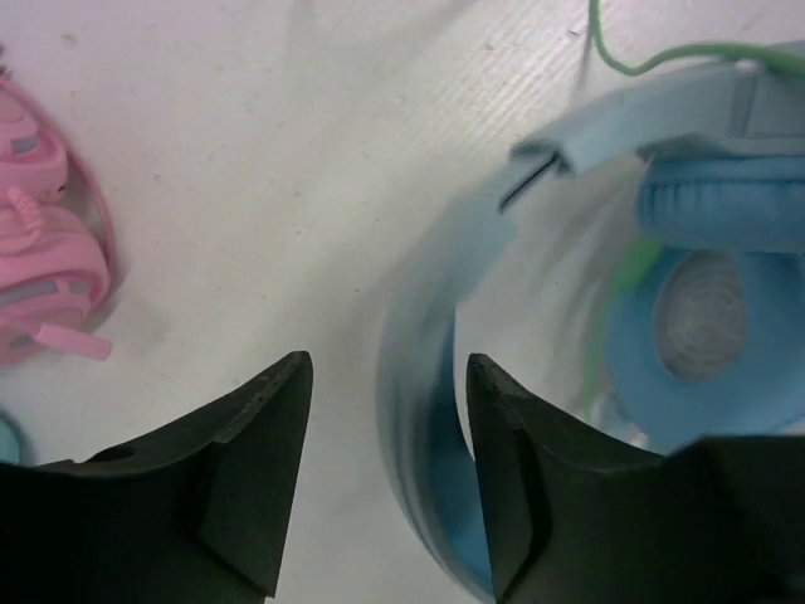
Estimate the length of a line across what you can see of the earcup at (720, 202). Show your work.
Real span ≈ 2.2 cm
Opposite edges: (720, 159), (720, 249)
Apparent span = 249 - 159 = 90 px
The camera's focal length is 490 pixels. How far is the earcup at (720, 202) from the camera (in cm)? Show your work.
Distance = focal length · real span / apparent span = 490 · 2.2 / 90 = 12.0 cm
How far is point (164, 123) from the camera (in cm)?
27.1
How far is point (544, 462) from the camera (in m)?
0.069
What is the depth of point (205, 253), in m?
0.289
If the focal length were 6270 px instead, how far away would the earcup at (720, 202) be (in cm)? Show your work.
Distance = focal length · real span / apparent span = 6270 · 2.2 / 90 = 153.3 cm
